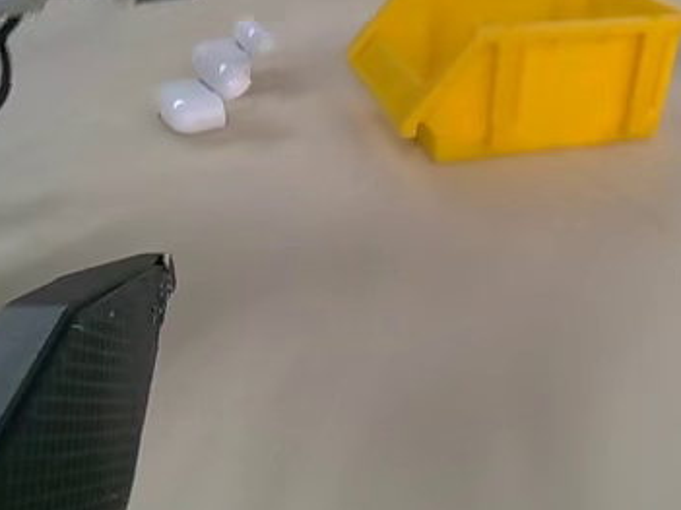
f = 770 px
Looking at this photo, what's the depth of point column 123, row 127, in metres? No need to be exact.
Approximately 0.47 metres.

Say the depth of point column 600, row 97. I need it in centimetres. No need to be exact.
Approximately 44 centimetres.

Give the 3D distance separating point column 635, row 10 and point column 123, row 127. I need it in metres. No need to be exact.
Approximately 0.33 metres.

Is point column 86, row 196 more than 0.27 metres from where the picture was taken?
Yes.

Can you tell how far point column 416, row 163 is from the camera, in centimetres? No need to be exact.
Approximately 43 centimetres.

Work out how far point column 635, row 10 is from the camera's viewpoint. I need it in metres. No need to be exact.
Approximately 0.47 metres.

